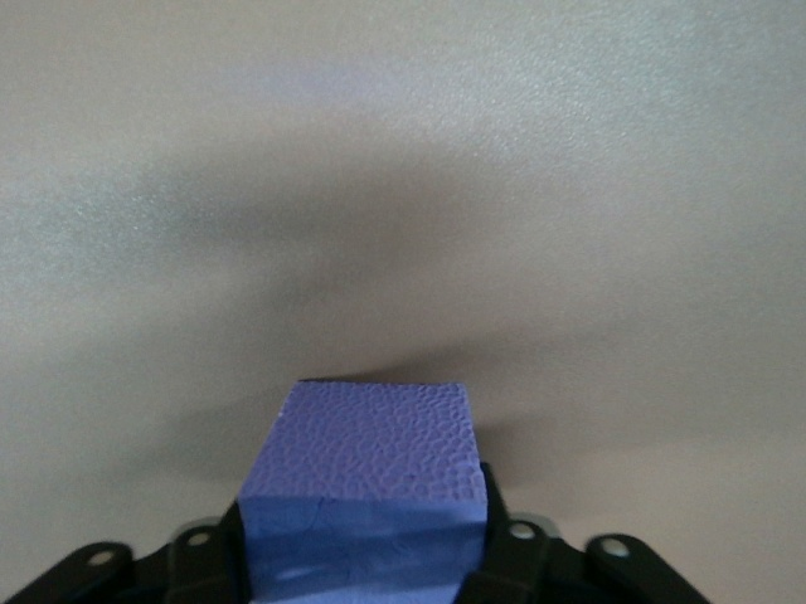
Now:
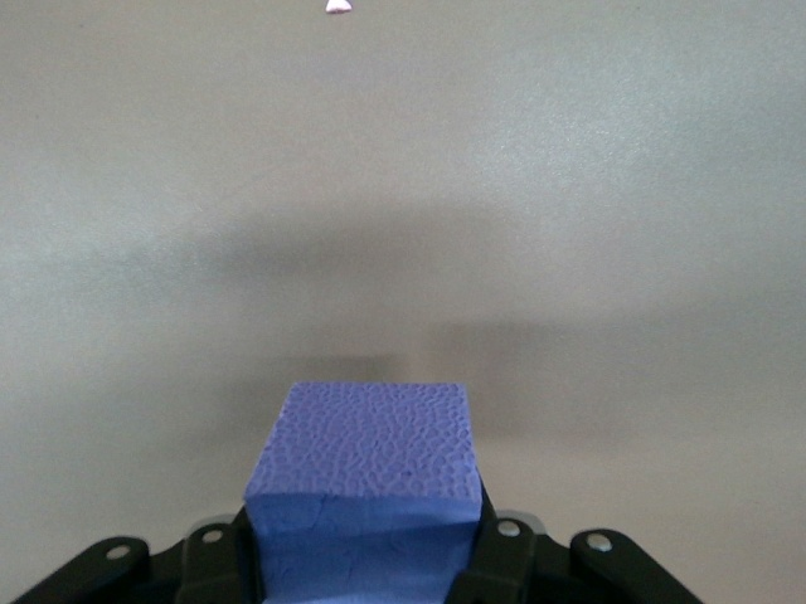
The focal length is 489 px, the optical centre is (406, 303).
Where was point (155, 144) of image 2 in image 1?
out of view
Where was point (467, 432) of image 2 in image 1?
moved
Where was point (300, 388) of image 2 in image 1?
moved
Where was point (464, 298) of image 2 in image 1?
[163, 350]
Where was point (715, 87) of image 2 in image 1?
[464, 17]
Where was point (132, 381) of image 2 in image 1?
out of view
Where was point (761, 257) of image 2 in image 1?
[564, 270]
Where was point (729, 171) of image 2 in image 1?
[503, 147]
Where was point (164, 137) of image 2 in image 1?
out of view
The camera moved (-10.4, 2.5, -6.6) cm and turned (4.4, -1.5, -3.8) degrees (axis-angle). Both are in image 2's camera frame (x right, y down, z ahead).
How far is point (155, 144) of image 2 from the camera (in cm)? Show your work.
Match in image 1: out of view, so can't triangulate
Depth by eye ~ 22.2 cm
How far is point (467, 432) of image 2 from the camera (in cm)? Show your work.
Match in image 1: it moved, so can't triangulate
Depth by eye ~ 14.7 cm
